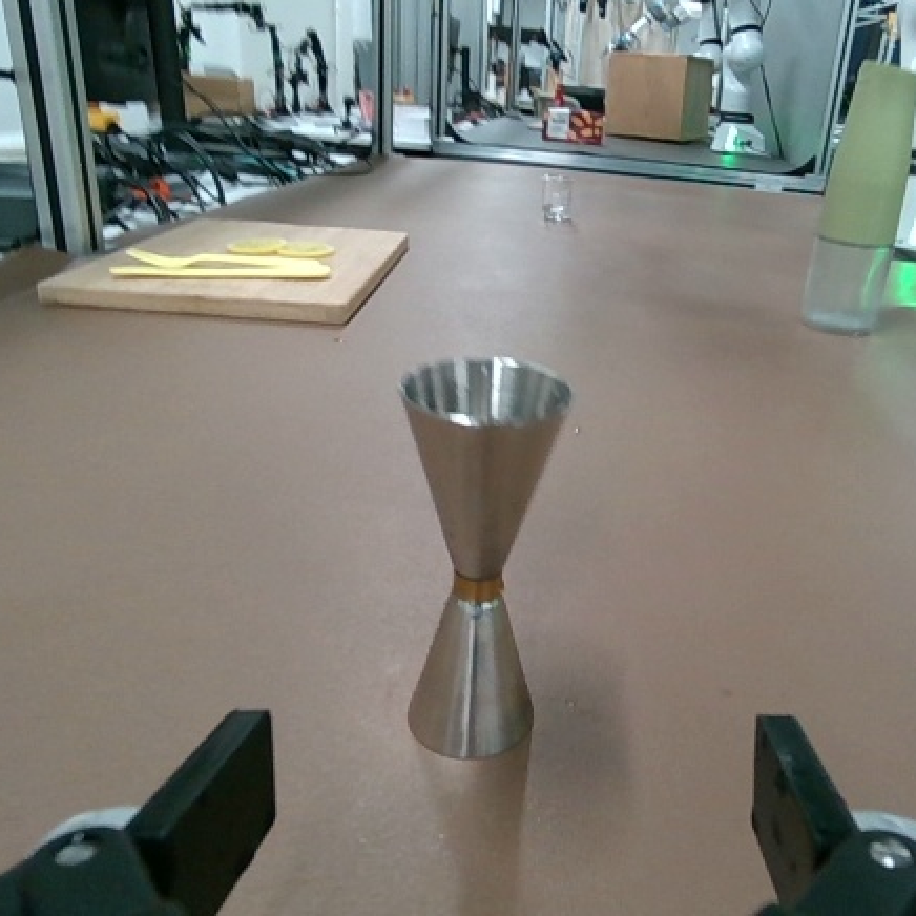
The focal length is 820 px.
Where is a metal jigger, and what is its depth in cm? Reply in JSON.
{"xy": [488, 704], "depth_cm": 25.4}
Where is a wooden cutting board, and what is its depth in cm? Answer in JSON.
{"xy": [366, 255], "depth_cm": 81.2}
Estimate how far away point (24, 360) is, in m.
0.526
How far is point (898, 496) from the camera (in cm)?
44.7
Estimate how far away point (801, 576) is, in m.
0.364
